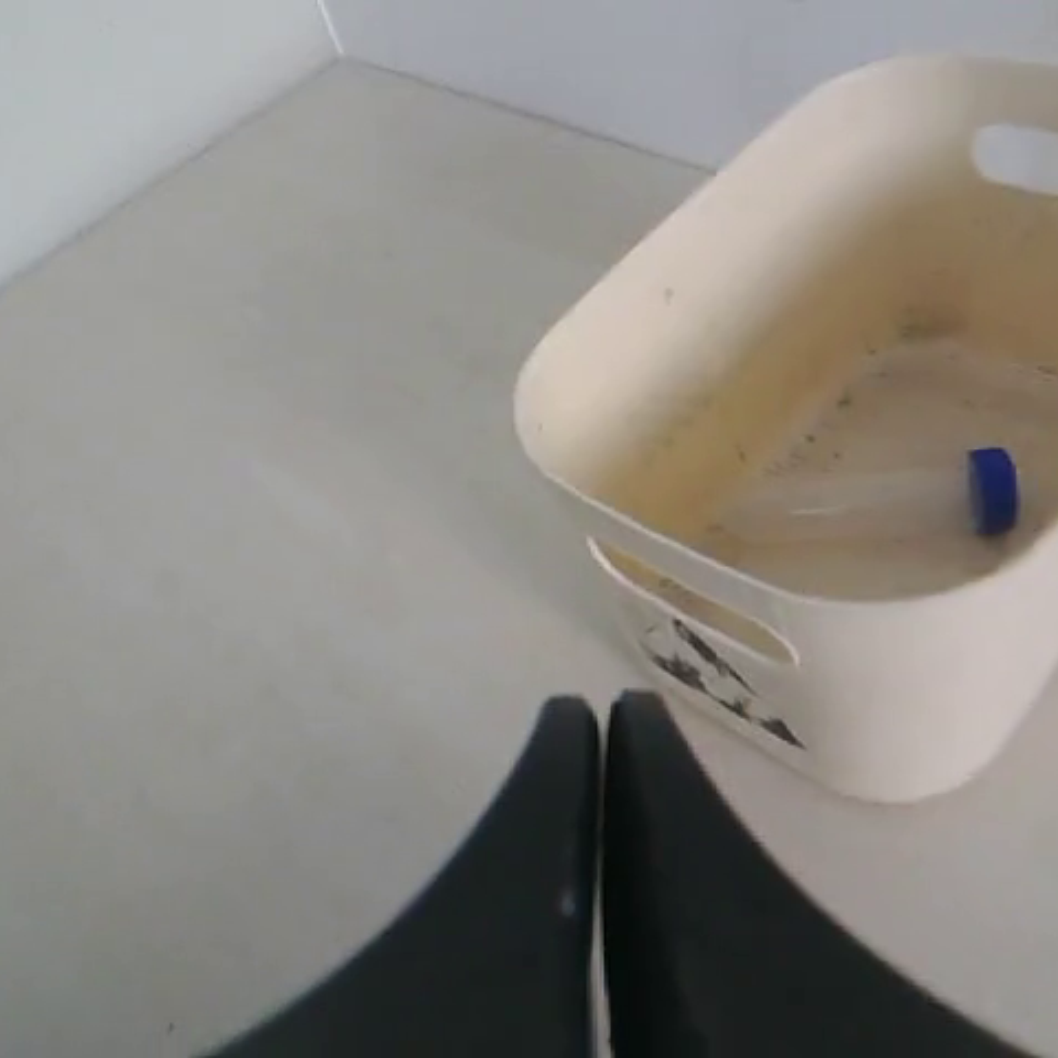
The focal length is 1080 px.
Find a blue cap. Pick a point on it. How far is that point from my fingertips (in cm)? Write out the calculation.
Where the fingertips would meet: at (602, 772), depth ≈ 12.0 cm
Blue cap: at (995, 501), depth ≈ 43.6 cm
Forward = object depth − fingertip depth = 43.6 − 12.0 = 31.6 cm
Right of the fingertips ≈ 15.6 cm
Down from the fingertips ≈ -2.5 cm
Distance = √(forward² + right² + down²) = √(31.6² + 15.6² + (-2.5)²) = 35.3 cm
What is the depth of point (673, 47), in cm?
59.7
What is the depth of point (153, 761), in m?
0.47
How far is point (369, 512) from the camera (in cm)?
54.3
